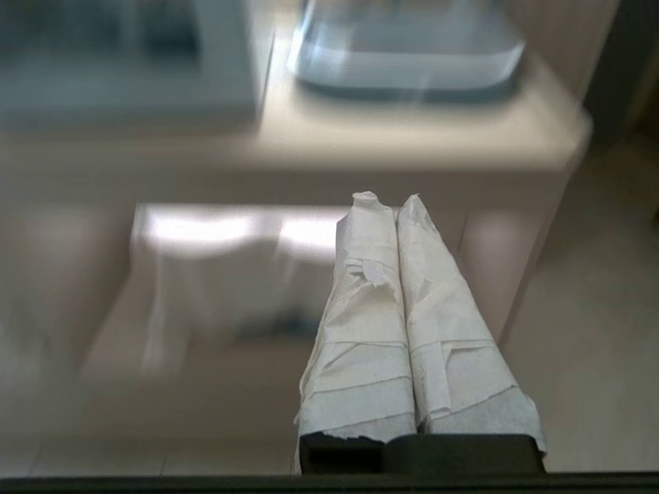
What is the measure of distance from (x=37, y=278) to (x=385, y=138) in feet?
2.115

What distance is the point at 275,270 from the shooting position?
827mm

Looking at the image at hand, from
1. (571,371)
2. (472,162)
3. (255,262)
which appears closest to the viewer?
(472,162)

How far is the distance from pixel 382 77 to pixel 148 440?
3.278 ft

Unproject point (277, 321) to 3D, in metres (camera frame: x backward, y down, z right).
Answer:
(-0.910, 0.150, -0.104)

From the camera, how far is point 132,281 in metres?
1.069

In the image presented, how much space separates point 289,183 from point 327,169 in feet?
0.176

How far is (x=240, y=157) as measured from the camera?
0.555m

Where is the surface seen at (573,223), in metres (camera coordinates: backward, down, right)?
(-1.774, -0.098, 1.001)

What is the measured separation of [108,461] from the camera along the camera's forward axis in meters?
1.172

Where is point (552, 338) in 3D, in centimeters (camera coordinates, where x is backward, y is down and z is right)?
(-139.7, 29.5, 71.8)

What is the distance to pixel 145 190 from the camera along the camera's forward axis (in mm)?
592

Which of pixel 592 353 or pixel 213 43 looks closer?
pixel 213 43

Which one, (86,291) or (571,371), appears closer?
(86,291)

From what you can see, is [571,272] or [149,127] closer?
[149,127]

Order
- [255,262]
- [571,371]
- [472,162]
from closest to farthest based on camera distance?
[472,162] → [255,262] → [571,371]

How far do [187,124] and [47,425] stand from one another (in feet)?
2.879

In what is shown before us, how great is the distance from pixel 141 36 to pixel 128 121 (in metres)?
0.110

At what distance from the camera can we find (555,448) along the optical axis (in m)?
1.151

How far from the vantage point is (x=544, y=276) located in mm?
1570

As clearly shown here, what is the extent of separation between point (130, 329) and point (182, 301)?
182 mm

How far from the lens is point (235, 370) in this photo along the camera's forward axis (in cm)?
89.7

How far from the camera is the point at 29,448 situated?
3.797 feet
